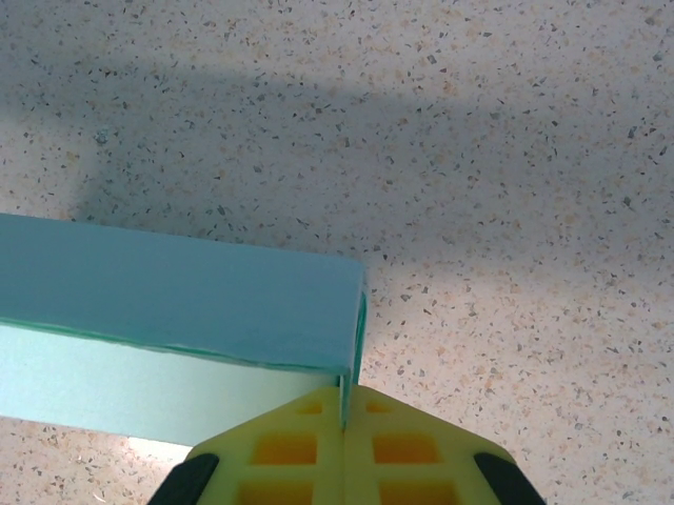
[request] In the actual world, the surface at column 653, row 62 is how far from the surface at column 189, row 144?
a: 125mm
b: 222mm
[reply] b: 222mm
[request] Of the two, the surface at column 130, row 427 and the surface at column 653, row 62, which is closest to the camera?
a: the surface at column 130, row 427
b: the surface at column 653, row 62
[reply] a: the surface at column 130, row 427
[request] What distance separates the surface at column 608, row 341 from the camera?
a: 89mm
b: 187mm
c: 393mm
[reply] b: 187mm
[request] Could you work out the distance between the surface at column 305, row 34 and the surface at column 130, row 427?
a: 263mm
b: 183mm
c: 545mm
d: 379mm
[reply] b: 183mm
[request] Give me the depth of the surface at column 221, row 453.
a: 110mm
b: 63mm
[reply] b: 63mm
